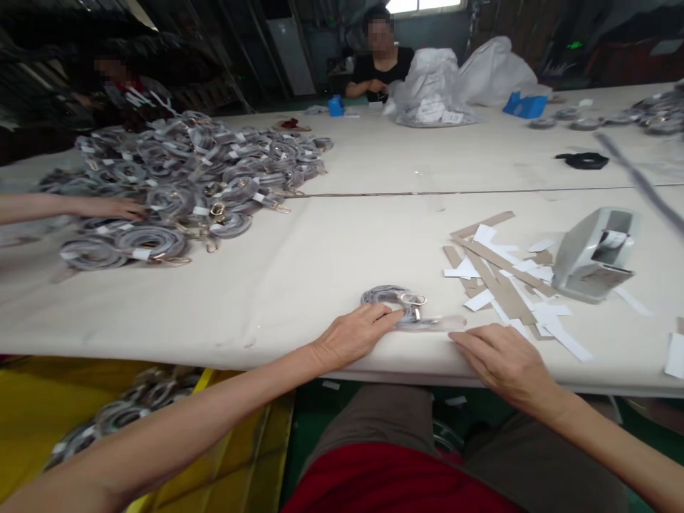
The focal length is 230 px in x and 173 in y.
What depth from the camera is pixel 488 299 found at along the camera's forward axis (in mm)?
355

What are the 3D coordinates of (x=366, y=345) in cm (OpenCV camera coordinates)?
(3.5, 16.2, 31.7)

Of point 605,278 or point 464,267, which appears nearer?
point 605,278

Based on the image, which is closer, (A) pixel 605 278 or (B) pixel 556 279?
(A) pixel 605 278

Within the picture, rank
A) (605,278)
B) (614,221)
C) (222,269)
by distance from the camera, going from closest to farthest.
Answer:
(605,278) → (614,221) → (222,269)

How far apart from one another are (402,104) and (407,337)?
1.320 metres

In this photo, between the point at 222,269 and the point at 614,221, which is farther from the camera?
the point at 222,269

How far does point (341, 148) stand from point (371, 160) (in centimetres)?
21.0

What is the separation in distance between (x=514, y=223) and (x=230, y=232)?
677 millimetres

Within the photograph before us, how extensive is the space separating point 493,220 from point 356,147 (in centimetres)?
74.1

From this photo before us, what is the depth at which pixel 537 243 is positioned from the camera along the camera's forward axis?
412mm

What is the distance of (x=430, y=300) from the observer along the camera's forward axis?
0.381 metres

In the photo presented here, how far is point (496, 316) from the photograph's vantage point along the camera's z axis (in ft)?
1.087

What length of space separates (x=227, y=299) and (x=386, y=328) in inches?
12.18

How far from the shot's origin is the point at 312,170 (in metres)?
0.789

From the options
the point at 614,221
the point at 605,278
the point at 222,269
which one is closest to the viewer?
the point at 605,278

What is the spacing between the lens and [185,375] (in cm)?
88.9

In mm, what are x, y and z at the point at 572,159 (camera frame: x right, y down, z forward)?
(693, -392, 575)

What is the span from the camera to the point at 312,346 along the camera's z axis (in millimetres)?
332

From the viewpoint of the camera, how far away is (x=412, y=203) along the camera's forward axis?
1.956 feet

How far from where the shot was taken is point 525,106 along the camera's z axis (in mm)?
880

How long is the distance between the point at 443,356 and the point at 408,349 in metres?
0.053

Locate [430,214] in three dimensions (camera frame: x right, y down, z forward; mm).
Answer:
(222, -139, 541)
